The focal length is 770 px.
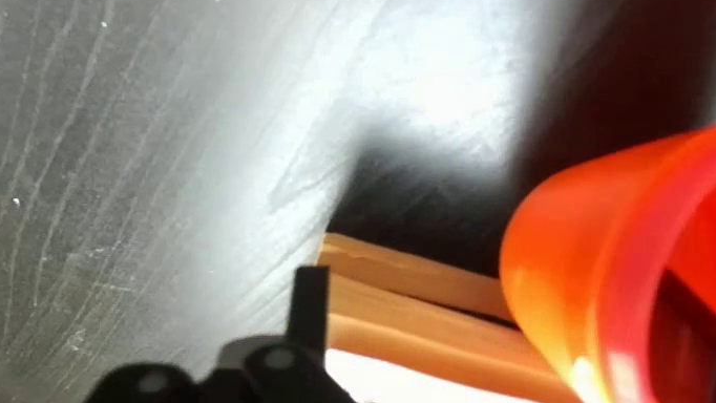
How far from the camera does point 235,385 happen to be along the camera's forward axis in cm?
11.8

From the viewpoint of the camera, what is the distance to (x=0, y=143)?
255mm

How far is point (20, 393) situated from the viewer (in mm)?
350

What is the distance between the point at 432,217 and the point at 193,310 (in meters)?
0.106

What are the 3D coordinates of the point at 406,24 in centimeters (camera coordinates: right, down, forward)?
(1.3, -4.7, 20.7)

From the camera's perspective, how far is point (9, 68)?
0.771ft

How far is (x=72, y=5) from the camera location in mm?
218

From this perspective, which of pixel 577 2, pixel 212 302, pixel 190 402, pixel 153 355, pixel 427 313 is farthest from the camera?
pixel 153 355

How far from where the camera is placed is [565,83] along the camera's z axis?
21.1cm

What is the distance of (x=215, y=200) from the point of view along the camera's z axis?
0.842ft

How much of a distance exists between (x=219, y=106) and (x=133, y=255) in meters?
0.079

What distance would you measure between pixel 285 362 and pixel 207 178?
0.463 feet

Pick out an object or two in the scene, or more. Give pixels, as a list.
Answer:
- orange cup (562, 239)

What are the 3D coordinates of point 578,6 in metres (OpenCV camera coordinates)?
(0.055, -0.049, 0.197)

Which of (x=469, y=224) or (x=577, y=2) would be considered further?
(x=469, y=224)

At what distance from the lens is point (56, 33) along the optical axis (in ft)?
0.736

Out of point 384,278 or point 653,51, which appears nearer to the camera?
point 653,51
